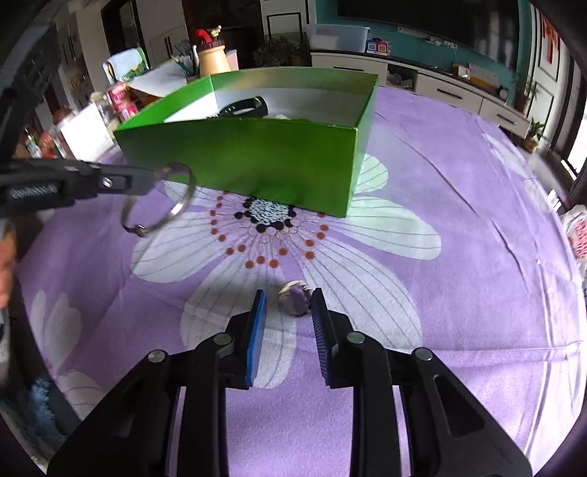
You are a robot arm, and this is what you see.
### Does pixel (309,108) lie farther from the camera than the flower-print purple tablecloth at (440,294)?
yep

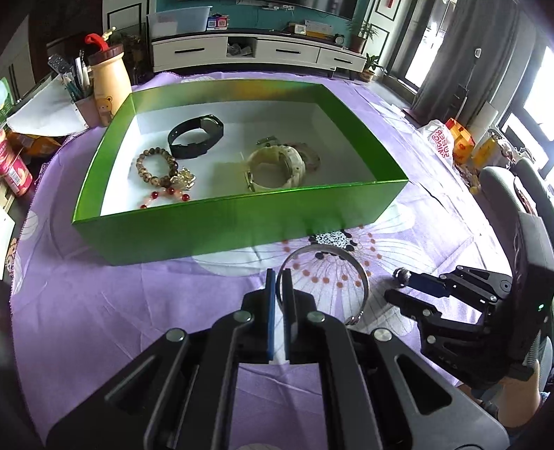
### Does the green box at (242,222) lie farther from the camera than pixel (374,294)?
nope

